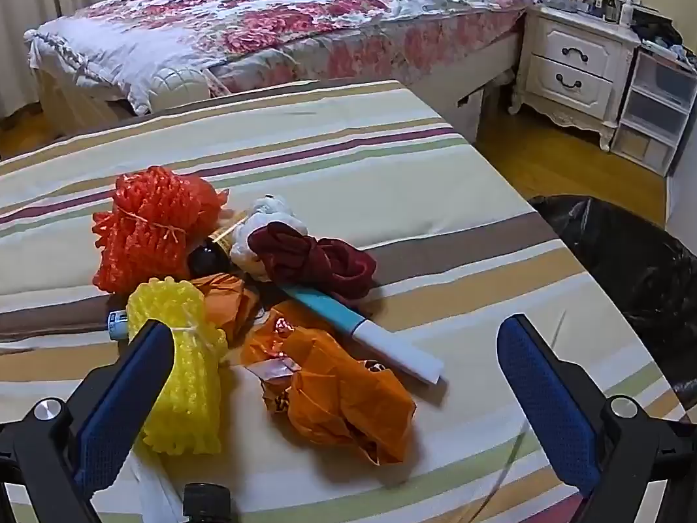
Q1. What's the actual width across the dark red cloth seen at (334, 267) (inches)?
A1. Looks like 0.9 inches.

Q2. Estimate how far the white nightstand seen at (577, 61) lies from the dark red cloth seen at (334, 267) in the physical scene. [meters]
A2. roughly 1.755 meters

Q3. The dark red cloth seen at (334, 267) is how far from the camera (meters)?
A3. About 0.212 meters from the camera.

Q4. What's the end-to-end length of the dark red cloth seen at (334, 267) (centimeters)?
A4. Looks like 6.7 centimeters.

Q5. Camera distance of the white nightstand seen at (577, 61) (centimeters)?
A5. 142.7 centimeters.

